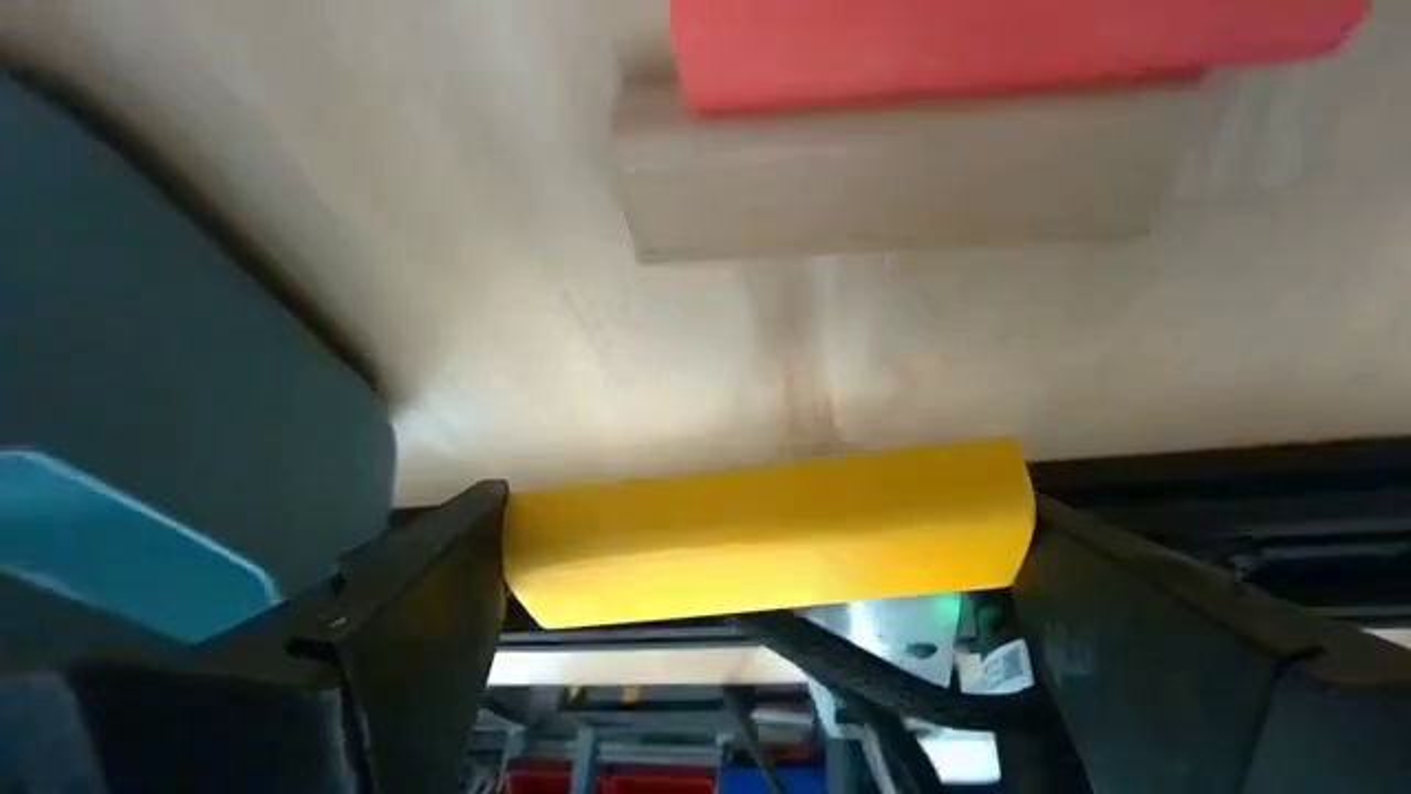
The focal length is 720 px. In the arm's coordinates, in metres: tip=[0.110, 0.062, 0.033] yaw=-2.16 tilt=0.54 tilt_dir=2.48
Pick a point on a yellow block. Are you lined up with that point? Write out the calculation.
Yellow block: at (768, 532)
Spot straight below the gripper: (777, 528)
Error right in the picture ≈ -0.002 m
Error up in the picture ≈ 0.008 m
Picture right, in the arm's axes = (cos(yaw), sin(yaw)) = (cos(-2.16), sin(-2.16)) = (-0.556, -0.831)
Picture up, in the arm's axes = (-sin(yaw), cos(yaw)) = (0.831, -0.556)
Move = error right × picture right + error up × picture up = -0.002 × (-0.556, -0.831) + 0.008 × (0.831, -0.556) = (0.008, -0.003) m
Target = tip + move = (0.110, 0.062) + (0.008, -0.003) = (0.118, 0.059) m
Distance to move = √(0.008² + (-0.003)²) = 0.009 m
Lined up (within 0.02 m)? 0.009 < 0.02, so yes
